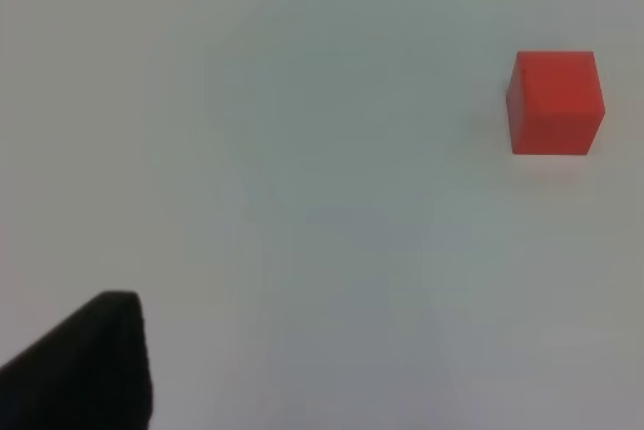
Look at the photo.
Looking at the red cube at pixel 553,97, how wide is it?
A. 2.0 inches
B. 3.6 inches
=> A. 2.0 inches
